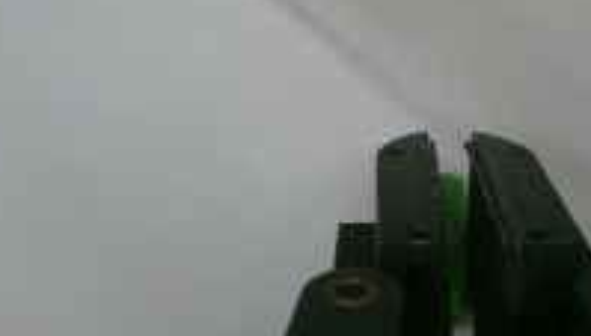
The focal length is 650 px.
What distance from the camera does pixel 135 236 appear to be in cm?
12.6

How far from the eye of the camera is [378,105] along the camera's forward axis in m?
0.12

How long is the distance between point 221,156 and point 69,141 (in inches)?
1.26

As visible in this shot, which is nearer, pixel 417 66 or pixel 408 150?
pixel 408 150

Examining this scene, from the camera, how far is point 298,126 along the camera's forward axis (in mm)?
125

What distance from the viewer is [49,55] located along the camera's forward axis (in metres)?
0.14

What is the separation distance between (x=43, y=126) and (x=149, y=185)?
0.03 m

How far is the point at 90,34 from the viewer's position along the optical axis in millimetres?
145

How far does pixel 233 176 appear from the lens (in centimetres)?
12.5

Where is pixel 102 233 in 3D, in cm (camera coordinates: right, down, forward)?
(-3.5, 1.2, 12.8)

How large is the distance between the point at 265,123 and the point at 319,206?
0.02 m

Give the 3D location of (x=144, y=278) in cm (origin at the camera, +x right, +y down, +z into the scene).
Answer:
(-2.7, 2.0, 12.2)

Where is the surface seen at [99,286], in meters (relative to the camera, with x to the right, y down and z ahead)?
(-0.035, 0.021, 0.124)

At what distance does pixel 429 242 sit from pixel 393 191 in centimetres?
1.1

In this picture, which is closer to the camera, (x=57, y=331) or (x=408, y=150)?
(x=408, y=150)

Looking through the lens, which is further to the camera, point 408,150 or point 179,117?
point 179,117

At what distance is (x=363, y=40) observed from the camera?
0.13 metres

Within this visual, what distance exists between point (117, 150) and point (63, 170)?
11 millimetres

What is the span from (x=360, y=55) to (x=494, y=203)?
0.185ft

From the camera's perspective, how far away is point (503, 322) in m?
0.07

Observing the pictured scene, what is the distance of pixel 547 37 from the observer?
11.9cm
